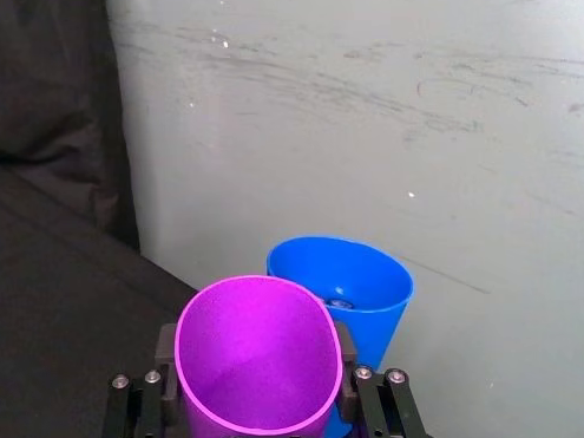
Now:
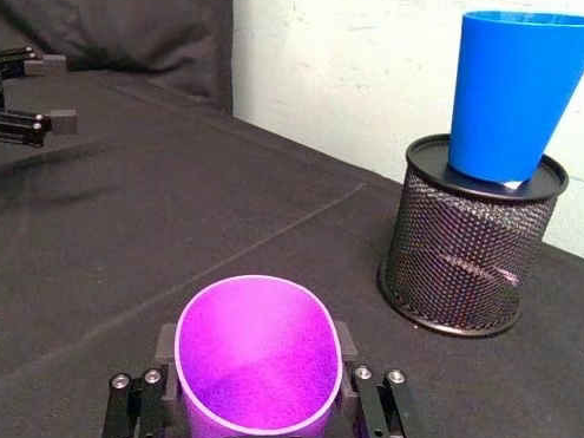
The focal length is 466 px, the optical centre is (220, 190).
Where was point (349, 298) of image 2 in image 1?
out of view
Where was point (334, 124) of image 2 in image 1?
[232, 205]
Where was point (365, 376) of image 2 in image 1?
on the gripper
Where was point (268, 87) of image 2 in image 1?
[167, 162]
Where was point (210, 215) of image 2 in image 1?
[37, 412]
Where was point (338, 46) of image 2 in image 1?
[227, 129]
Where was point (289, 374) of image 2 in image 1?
moved
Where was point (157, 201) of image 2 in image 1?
out of view
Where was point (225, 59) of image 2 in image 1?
[114, 143]
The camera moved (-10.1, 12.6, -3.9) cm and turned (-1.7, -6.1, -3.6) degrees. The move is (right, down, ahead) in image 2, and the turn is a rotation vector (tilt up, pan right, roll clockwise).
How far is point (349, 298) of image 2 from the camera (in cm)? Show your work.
In image 1: out of view, so can't triangulate
Depth by eye ≈ 31.0 cm
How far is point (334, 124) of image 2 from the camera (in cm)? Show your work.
In image 1: (232, 205)
Lens distortion: small
With the camera's turn undone = (232, 205) rotated by (1.7, 6.1, 3.6) degrees = (281, 194)
Shift in y = 194 - 124 = 70 px
Pixels from centre = 194 - 190 = 4 px
Depth = (focal length × move down - pixels from centre × move ahead) / shift = (466 × 12.6 - 4 × (-3.9)) / 70 = (5871.6 - (-15.6)) / 70 = 5887.2 / 70 = 84.1 cm
